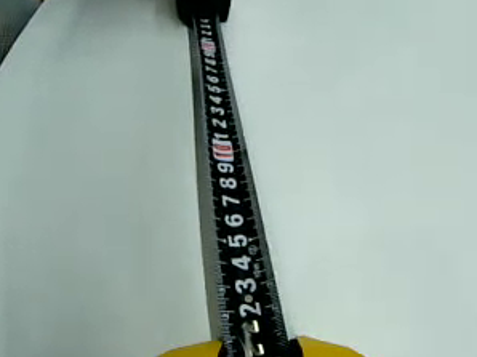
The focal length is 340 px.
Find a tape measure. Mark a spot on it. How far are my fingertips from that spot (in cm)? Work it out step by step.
Where the fingertips would meet: pixel (271, 325), depth ≈ 12.5 cm
Tape measure: pixel (236, 253), depth ≈ 14.0 cm
Forward = object depth - fingertip depth = 14.0 - 12.5 = 1.5 cm
Right of the fingertips ≈ -1.5 cm
Down from the fingertips ≈ -2.7 cm
Straight-line distance = √(forward² + right² + down²) = √(1.5² + (-1.5)² + (-2.7)²) = 3.4 cm
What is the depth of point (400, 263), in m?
0.145
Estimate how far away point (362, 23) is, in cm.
27.7
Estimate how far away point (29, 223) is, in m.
0.146
